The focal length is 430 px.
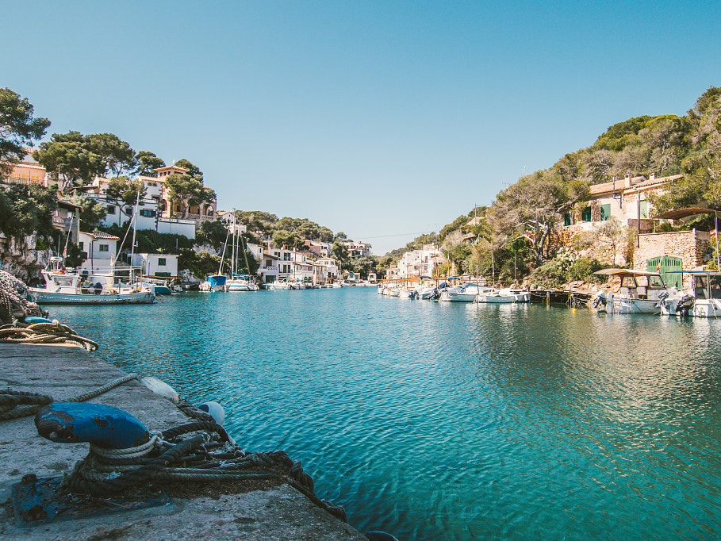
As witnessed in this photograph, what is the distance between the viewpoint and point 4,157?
41.7m

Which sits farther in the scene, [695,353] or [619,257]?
[619,257]

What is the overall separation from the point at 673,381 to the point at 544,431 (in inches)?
233

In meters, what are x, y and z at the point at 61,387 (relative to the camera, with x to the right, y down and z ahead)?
(-4.01, 1.58, 5.90)

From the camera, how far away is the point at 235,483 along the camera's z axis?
3463mm

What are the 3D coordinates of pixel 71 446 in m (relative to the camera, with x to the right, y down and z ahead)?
(-2.63, 1.62, 4.01)

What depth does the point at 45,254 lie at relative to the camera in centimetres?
3960

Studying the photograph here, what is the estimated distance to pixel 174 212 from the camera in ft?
239

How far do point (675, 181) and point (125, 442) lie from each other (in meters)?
45.5

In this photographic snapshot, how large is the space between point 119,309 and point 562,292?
1525 inches

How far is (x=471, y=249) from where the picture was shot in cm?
6140

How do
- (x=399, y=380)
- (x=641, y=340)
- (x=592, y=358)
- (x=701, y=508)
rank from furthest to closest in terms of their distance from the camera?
(x=641, y=340) → (x=592, y=358) → (x=399, y=380) → (x=701, y=508)

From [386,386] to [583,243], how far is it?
3943cm

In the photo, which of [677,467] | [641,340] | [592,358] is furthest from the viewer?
[641,340]

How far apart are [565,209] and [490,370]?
39727mm

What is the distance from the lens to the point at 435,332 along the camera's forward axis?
74.9 ft

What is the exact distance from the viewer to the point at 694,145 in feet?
135

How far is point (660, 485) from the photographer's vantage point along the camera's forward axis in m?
5.96

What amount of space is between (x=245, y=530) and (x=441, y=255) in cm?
7384

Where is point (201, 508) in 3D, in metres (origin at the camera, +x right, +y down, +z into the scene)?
(-1.11, 1.67, 3.04)

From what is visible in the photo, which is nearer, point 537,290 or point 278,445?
point 278,445

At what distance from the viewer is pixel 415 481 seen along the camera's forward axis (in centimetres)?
618

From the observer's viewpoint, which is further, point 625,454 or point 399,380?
point 399,380
